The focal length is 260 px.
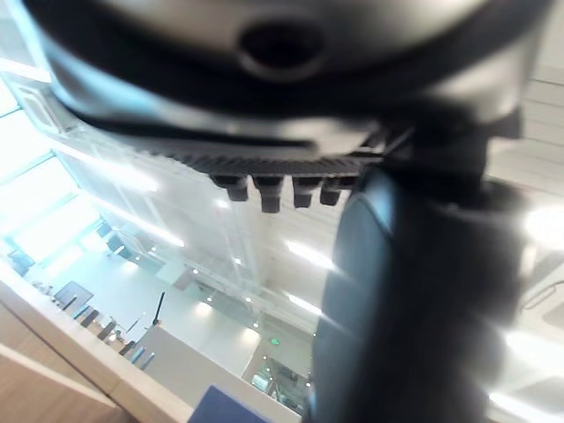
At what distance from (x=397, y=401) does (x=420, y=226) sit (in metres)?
0.036

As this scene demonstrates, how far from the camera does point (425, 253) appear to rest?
0.054 meters

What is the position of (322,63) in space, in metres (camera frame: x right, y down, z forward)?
(0.005, -0.029, 0.046)

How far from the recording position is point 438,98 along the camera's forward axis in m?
0.047

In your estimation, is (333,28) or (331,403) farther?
(331,403)

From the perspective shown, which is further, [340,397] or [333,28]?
[340,397]

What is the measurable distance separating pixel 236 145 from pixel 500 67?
0.050m

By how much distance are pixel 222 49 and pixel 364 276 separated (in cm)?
5.3

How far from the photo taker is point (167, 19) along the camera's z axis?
4.1 centimetres

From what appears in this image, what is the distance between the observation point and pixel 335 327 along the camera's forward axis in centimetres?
6.8

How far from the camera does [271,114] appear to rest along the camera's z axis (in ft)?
0.168

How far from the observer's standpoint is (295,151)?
2.38 inches

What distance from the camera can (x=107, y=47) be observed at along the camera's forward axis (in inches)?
1.68

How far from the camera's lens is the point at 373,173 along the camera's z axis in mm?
64

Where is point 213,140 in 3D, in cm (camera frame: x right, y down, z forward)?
(-1.8, -1.9, 5.6)

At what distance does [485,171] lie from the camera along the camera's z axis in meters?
0.054

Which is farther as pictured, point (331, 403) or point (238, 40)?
point (331, 403)

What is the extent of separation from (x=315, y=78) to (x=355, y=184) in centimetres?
3.6

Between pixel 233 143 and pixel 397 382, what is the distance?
61 mm

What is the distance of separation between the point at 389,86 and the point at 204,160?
0.149ft

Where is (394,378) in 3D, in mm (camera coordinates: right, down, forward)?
(20, 31, 54)
